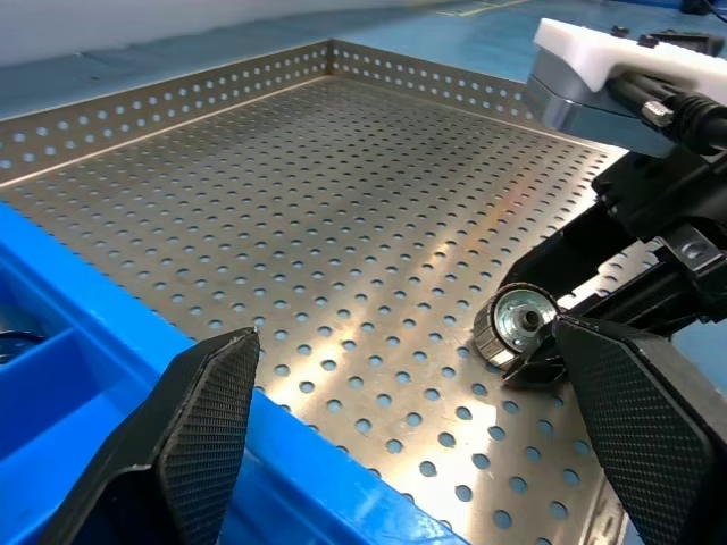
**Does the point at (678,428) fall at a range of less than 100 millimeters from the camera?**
yes

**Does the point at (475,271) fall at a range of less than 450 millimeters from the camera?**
yes

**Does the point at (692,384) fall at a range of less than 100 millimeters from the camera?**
yes

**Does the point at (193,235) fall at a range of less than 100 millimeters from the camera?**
no

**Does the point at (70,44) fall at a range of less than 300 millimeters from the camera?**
no

